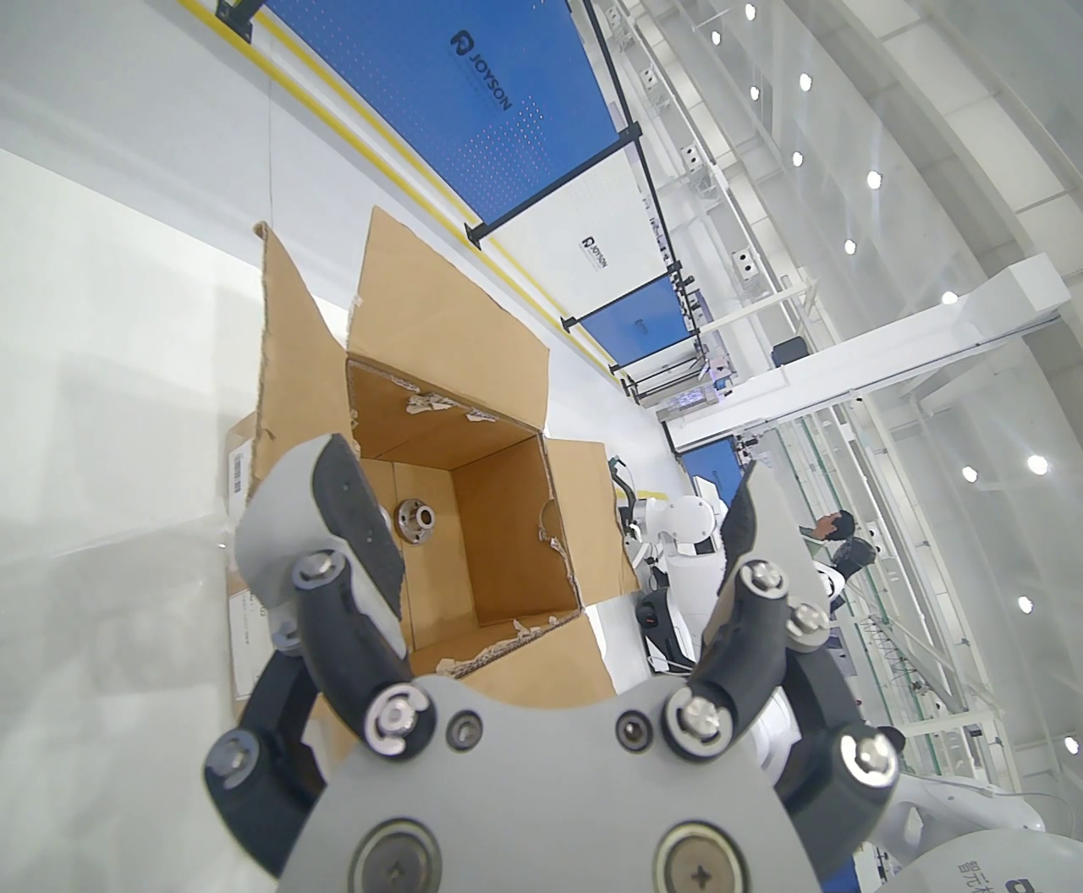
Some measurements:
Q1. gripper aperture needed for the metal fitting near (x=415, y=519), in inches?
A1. 2.1 inches

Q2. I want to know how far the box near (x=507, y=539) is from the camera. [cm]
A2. 54.6 centimeters

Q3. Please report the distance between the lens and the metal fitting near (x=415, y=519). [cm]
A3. 49.8 centimeters

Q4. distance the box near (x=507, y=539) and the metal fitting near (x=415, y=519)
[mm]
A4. 125 millimeters

